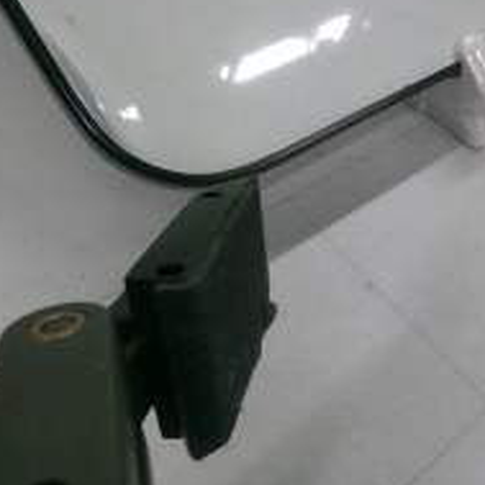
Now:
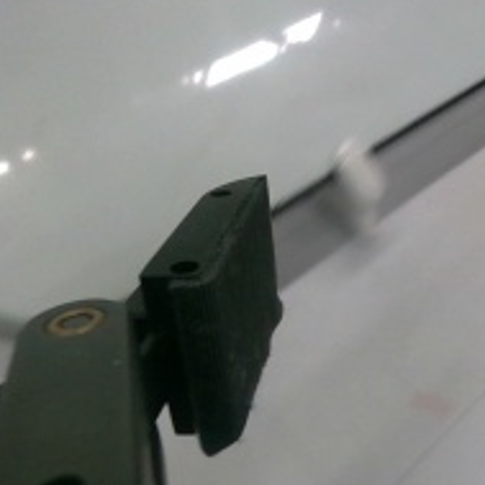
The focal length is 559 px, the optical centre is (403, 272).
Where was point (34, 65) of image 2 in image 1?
out of view
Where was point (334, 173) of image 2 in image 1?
[460, 63]
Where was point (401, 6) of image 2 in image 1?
out of view
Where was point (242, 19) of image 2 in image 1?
out of view
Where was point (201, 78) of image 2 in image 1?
out of view
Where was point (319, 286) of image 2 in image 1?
[430, 185]
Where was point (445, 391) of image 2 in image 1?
out of view
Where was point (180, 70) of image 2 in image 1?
out of view
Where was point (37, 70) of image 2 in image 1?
out of view
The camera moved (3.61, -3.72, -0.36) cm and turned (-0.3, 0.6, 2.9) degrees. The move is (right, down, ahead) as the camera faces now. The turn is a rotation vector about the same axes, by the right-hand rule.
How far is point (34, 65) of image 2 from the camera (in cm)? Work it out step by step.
In image 1: out of view, so can't triangulate
Depth ≈ 14.6 cm
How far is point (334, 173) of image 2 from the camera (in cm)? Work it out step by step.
In image 1: (460, 63)
Lens distortion: small
With the camera's turn undone = (460, 63) rotated by (0.3, -0.6, -2.9) degrees = (443, 57)
Parallax in y = 57 - 173 = -116 px
Pixels from centre = 57 - 272 = -215 px
Depth = (focal length × move down - pixels from centre × move ahead) / parallax = (559 × (-3.72) - (-215) × (-0.36)) / (-116) = (-2079.48 - 77.4) / (-116) = -2156.88 / (-116) = 18.6 cm
